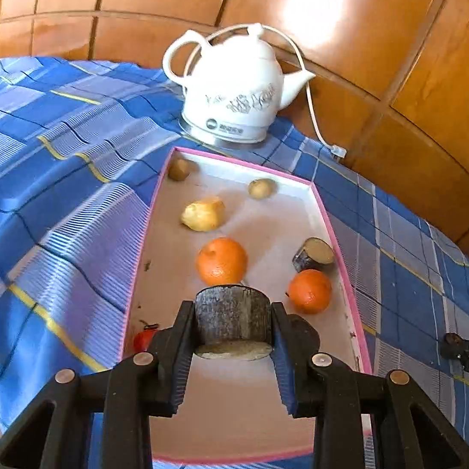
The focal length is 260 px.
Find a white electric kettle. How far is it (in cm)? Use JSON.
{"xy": [236, 90], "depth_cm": 32.9}
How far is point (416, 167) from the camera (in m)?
0.469
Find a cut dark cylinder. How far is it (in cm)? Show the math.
Pixel: (231, 315)
Edge pixels: (196, 322), (270, 322)
Apparent size = 270 - 196 = 74 px
True size ≈ 3.1 cm
Depth = focal length * true size / apparent size = 260 * 3.1 / 74 = 10.9 cm
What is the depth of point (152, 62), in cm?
53.9
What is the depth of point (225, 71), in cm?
31.8
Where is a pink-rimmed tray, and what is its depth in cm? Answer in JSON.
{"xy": [231, 417], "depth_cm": 15.6}
